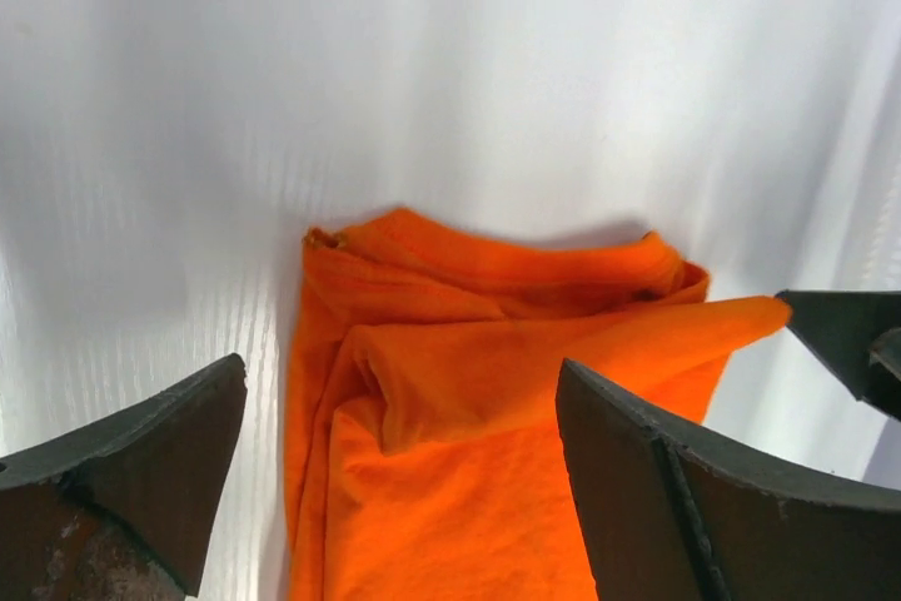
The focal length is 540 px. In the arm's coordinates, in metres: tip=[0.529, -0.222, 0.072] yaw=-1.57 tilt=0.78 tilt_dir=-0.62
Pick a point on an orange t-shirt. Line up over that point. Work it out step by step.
Orange t-shirt: at (447, 313)
Going straight down, the gripper lands at: (344, 330)
Gap right in the picture: about 0.041 m
Gap up in the picture: about 0.000 m
Picture right, in the arm's axes = (cos(yaw), sin(yaw)) = (cos(-1.57), sin(-1.57)) = (0.001, -1.000)
Picture up, in the arm's axes = (-sin(yaw), cos(yaw)) = (1.000, 0.001)
Move = gap right * picture right + gap up * picture up = 0.041 * (0.001, -1.000) + 0.000 * (1.000, 0.001) = (0.000, -0.041) m
Goal = tip + move = (0.529, -0.222) + (0.000, -0.041) = (0.529, -0.263) m
Distance to move = sqrt(0.000^2 + (-0.041)^2) = 0.041 m
Lined up before moving (within 0.02 m)? 0.041 >= 0.02, so no
